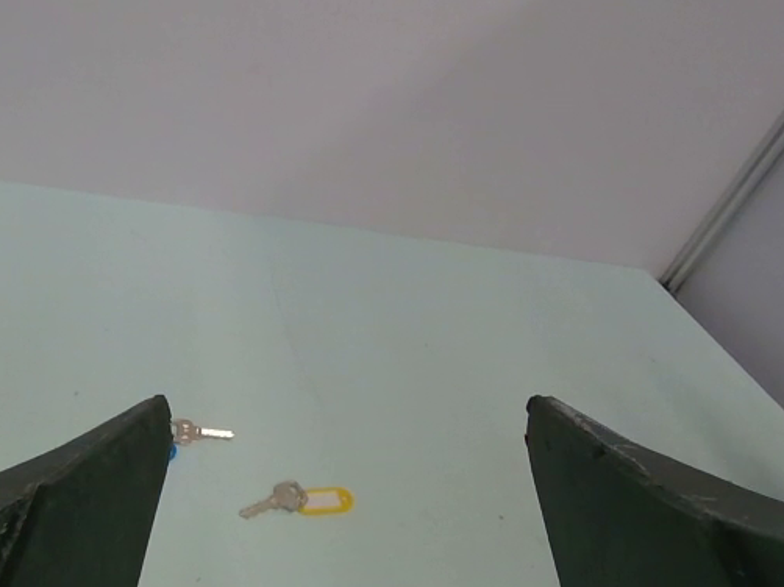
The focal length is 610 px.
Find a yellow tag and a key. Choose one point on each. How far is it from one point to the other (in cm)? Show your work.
Yellow tag: at (322, 500), depth ≈ 47.6 cm
Key: at (288, 497), depth ≈ 46.9 cm
Difference in the image plane ≈ 2.6 cm
Depth difference = 47.6 − 46.9 = 0.7 cm
Straight-line distance = √(difference in the image plane² + depth difference²) = √(2.6² + 0.7²) = 2.7 cm
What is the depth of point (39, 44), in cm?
58.8
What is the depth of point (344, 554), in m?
0.446
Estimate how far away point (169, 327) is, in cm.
57.4
